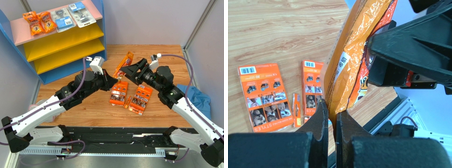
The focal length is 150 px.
[request] How far off is the narrow orange pack at pixel (x=296, y=109) from the crinkly orange plastic razor bag at pixel (x=355, y=52) (centimeters)? Answer in a sentence.
[reply] It's about 36.3 cm.
[request] Checking: how far is the crinkly orange plastic razor bag at pixel (x=355, y=52) from my camera right now (centimeters)? Tell me briefly.
[reply] Around 11.0 cm.
[request] is pixel (x=380, y=60) closer than 40 cm to the camera
Reply YES or NO.
[reply] YES
[request] Give me the direct distance from the wide orange card at pixel (x=264, y=97) to the wooden desk at pixel (x=253, y=31). Measure in centimeters. Tell me briefly.
[reply] Around 21.2 cm.
[request] What's the 3D distance pixel (x=292, y=80) to pixel (x=319, y=116) (centimeters)? Tell me briefly.
[reply] Somewhere around 38.6 cm.
[request] Using depth, how far is pixel (x=365, y=28) from pixel (x=380, y=60) (centimeters)? Answer in a sentence.
[reply] It comes to 11.4 cm.
